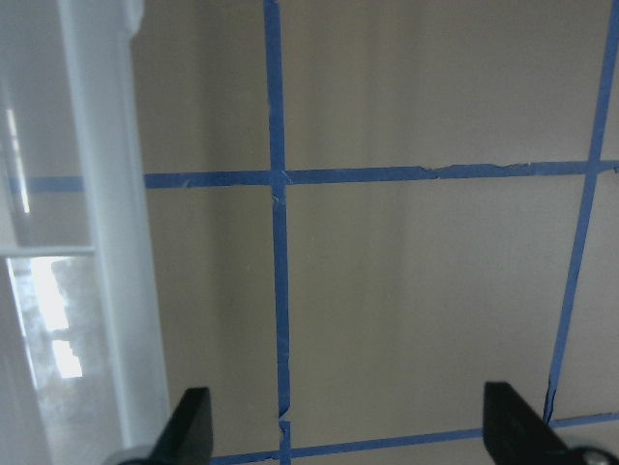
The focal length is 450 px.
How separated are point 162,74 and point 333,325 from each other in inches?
8.53

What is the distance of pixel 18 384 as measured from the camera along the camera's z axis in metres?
0.333

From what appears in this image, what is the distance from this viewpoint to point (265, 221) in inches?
12.55

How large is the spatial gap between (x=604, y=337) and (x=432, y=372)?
158 millimetres

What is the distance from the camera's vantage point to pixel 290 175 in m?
0.311

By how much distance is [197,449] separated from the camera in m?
0.127

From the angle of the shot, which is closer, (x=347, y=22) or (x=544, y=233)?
(x=347, y=22)

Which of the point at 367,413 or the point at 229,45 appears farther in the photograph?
the point at 367,413

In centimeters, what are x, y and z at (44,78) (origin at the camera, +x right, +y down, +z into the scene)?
(-16.6, -9.2, 27.3)

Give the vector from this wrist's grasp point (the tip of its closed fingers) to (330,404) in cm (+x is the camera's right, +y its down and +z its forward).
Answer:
(0.2, 8.7, 21.5)

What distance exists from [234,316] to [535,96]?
0.270 meters

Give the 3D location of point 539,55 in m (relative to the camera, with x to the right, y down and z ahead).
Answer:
(0.154, -0.120, 0.307)

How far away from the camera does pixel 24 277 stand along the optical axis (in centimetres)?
30.9

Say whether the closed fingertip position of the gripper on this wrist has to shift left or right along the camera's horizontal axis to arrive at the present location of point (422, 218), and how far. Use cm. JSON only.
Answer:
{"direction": "right", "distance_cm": 6.9}

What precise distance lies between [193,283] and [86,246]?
0.252ft

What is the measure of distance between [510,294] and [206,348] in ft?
0.809

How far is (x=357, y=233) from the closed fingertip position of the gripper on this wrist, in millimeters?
181

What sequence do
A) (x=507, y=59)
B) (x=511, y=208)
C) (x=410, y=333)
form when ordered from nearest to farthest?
(x=507, y=59), (x=511, y=208), (x=410, y=333)

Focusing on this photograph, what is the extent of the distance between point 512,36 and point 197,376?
0.337 metres

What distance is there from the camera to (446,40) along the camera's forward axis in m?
0.296

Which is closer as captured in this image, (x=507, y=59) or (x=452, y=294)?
(x=507, y=59)

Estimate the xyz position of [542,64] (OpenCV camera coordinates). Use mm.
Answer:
(158, -115, 310)

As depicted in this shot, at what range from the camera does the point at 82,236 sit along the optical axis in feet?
1.002

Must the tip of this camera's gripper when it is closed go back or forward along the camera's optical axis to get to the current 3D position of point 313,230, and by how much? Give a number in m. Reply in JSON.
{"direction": "forward", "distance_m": 0.166}

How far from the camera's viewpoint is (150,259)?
31.7 centimetres

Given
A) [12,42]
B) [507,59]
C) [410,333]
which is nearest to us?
[12,42]

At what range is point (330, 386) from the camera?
14.54 inches
